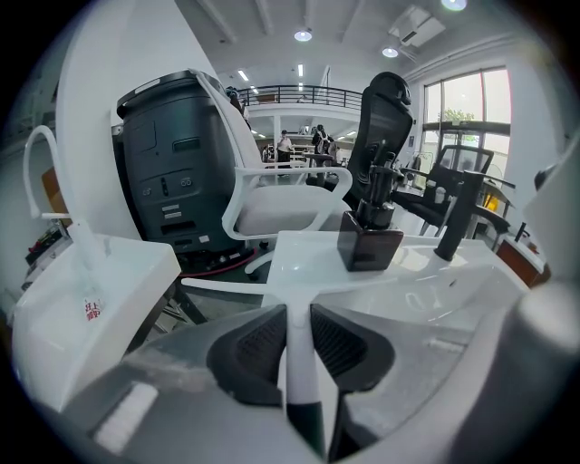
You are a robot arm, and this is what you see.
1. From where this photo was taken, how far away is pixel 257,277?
71.0 centimetres
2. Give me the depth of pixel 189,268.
66.2 centimetres
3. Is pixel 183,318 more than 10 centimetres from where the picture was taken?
Yes
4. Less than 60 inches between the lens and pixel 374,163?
Yes
